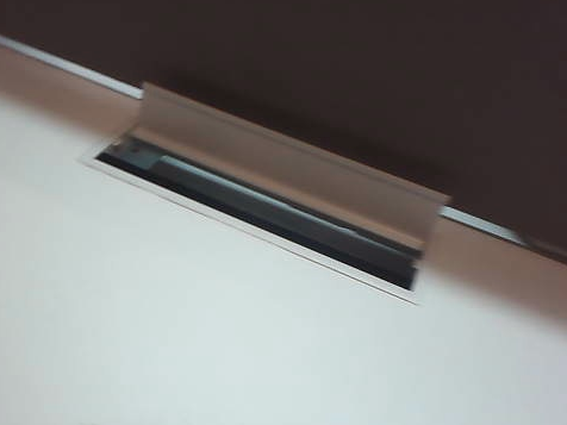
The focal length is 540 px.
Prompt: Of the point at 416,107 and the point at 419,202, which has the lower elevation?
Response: the point at 419,202

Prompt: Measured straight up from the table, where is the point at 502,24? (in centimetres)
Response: 21.9 centimeters

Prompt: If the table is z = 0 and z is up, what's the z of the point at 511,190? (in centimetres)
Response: 7.0 centimeters

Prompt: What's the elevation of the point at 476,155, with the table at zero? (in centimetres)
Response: 9.5 centimeters

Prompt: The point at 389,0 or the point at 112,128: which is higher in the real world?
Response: the point at 389,0

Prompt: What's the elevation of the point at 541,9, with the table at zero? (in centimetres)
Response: 23.9 centimeters

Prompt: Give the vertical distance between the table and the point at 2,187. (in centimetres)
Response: 0.0 centimeters

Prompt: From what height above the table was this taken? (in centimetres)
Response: 37.1 centimeters

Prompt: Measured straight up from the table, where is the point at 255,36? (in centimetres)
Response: 13.8 centimeters

